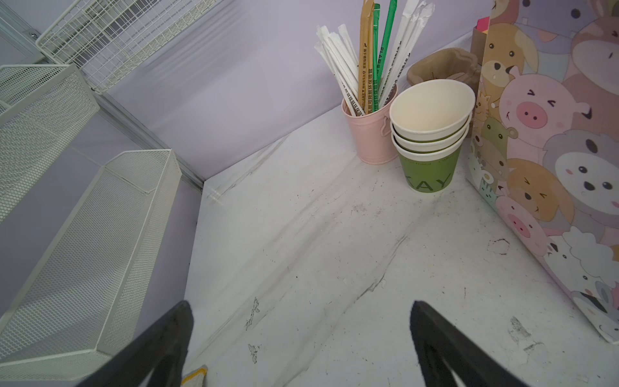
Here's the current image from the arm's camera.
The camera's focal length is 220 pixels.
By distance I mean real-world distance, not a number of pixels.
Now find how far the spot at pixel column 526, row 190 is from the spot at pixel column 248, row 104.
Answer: approx 56.2 cm
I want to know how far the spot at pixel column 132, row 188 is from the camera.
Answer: The spot at pixel column 132, row 188 sits about 47.5 cm away.
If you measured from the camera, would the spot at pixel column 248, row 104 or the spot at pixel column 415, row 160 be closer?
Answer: It looks like the spot at pixel column 415, row 160 is nearer.
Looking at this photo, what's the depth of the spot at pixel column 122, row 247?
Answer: It's about 41.3 cm away.
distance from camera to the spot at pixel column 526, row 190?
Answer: I'd say 21.9 cm.
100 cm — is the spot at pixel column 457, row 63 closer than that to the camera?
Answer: Yes.
